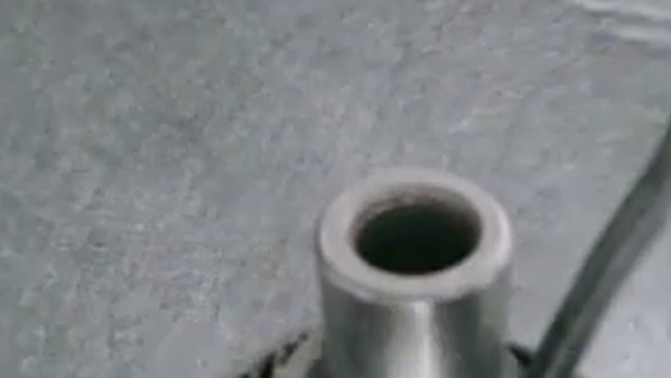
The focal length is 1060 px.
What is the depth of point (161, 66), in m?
0.28
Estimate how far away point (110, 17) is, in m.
0.28
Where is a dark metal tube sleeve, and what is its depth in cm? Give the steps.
Position in the image: (413, 243)
Endpoints: (325, 348), (504, 348)
Apparent size = 504 - 325 = 179 px
True size ~ 1.9 cm
Depth = focal length * true size / apparent size = 1060 * 1.9 / 179 = 11.3 cm
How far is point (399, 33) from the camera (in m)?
0.29
